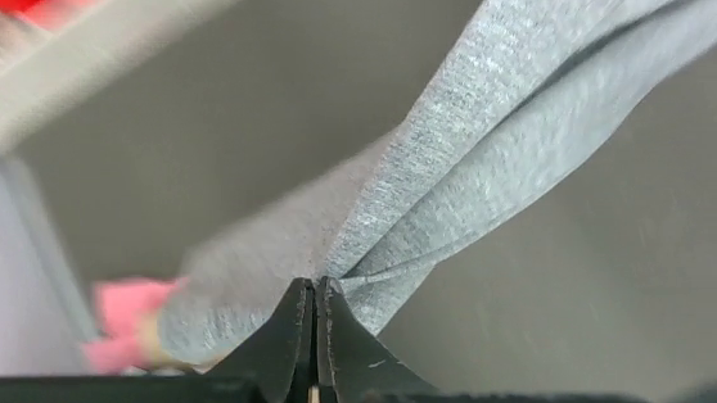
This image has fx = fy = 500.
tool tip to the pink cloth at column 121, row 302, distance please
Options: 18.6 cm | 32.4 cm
32.4 cm
